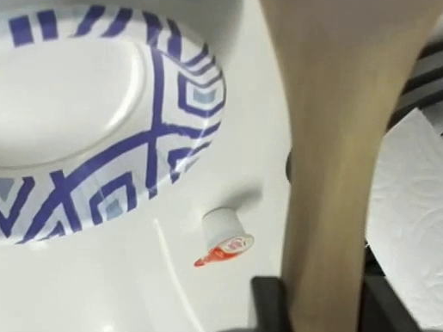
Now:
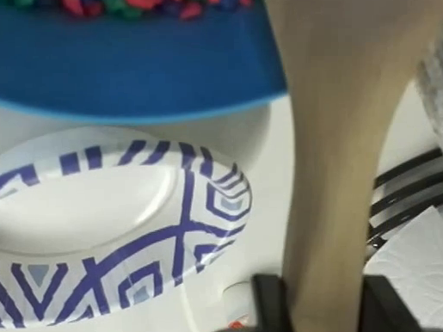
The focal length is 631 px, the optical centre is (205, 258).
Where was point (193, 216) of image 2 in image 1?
[165, 117]
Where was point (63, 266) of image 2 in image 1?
[29, 179]
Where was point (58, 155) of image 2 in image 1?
[7, 19]
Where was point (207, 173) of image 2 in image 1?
[176, 53]
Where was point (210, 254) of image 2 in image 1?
[184, 159]
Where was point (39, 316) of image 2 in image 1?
[6, 232]
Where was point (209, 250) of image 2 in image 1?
[183, 155]
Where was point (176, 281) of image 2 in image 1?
[150, 193]
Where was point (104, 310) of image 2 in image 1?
[76, 227]
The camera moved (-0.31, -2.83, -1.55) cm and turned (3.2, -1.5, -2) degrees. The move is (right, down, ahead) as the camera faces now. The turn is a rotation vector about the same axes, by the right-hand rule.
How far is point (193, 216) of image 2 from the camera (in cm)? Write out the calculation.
In image 1: (165, 117)
Lens distortion: small
Corrected for the turn = (165, 117) rotated by (-3.2, 1.5, 2) degrees = (186, 153)
Parallax in y = 153 - 216 = -63 px
Pixels from centre = 153 - 258 = -105 px
Depth = (focal length * move down - pixels from centre * move ahead) / parallax = (631 * (-2.83) - (-105) * (-1.55)) / (-63) = (-1785.73 - 162.75) / (-63) = -1948.48 / (-63) = 30.9 cm
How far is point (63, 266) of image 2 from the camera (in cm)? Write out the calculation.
In image 1: (29, 179)
Lens distortion: small
Corrected for the turn = (29, 179) rotated by (-3.2, 1.5, 2) degrees = (50, 209)
Parallax in y = 209 - 266 = -57 px
Pixels from centre = 209 - 258 = -49 px
Depth = (focal length * move down - pixels from centre * move ahead) / parallax = (631 * (-2.83) - (-49) * (-1.55)) / (-57) = (-1785.73 - 75.95) / (-57) = -1861.68 / (-57) = 32.7 cm
